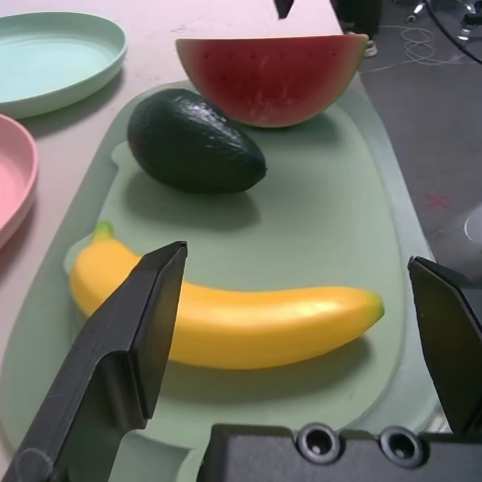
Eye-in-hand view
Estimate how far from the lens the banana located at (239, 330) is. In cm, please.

15.6

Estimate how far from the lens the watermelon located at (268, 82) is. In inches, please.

10.0

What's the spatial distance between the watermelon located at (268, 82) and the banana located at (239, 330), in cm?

16.8

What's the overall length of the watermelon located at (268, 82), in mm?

108

